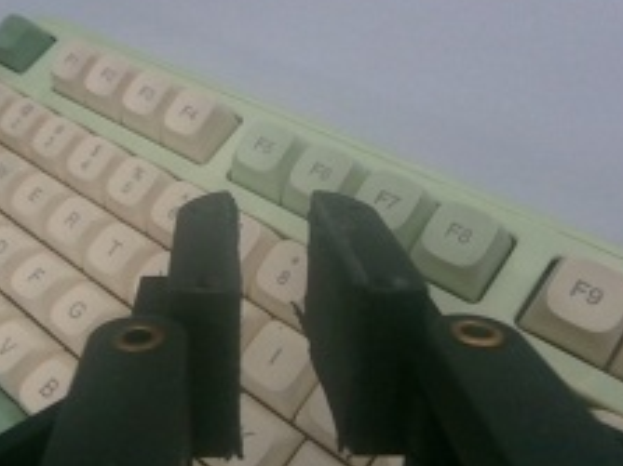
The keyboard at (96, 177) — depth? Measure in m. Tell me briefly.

The keyboard at (96, 177) lies at roughly 0.173 m from the camera.

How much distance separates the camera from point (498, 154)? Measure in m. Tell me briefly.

Point (498, 154) lies at roughly 0.204 m from the camera.

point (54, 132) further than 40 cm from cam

no

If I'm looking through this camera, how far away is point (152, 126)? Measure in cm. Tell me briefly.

In camera coordinates, point (152, 126) has a depth of 18.2 cm.

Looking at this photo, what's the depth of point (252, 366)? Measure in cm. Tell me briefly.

Looking through the camera, point (252, 366) is about 13.8 cm away.

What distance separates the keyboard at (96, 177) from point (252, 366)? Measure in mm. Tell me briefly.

The straight-line distance between the keyboard at (96, 177) and point (252, 366) is 77 mm.

